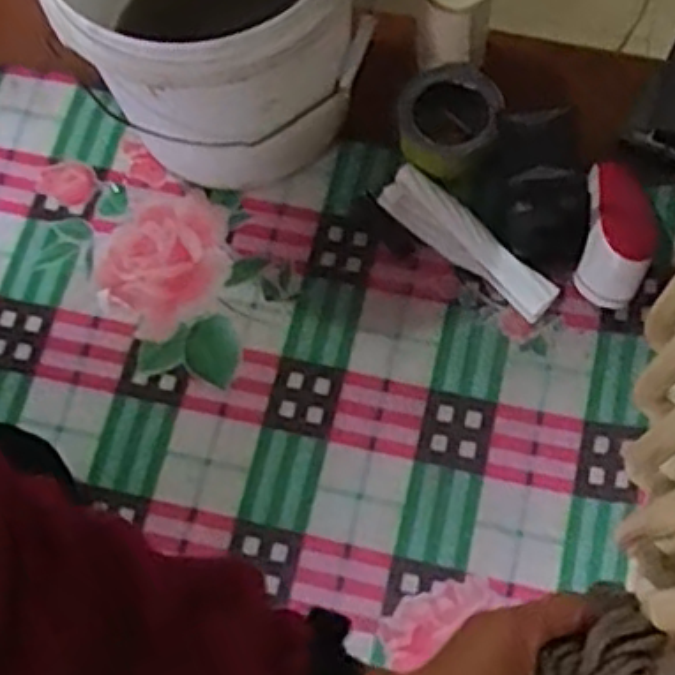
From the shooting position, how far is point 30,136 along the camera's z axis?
96.8 cm

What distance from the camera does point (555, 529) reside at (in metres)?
0.849

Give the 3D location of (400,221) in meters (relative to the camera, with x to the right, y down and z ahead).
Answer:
(0.059, -0.109, 0.929)

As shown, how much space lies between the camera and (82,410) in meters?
0.889

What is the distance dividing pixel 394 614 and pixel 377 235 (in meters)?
0.336

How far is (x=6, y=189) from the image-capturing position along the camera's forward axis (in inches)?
37.26

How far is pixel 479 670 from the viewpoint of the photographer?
488mm

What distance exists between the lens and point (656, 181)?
0.893 metres

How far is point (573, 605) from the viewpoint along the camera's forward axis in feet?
1.699

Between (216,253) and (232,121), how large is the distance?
16.0 centimetres

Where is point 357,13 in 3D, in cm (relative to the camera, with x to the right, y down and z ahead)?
(1.7, -27.2, 81.3)

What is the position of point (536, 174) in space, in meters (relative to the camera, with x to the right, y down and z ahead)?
(0.172, -0.141, 0.840)

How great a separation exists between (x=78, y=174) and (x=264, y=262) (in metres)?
0.194

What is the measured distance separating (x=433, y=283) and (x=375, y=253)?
6.2cm

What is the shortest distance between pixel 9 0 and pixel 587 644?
0.856 meters

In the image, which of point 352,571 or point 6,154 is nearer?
point 352,571

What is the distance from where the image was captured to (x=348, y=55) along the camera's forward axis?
0.845 metres

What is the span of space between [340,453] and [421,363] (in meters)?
0.108

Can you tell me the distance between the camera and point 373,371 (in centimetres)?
90.1
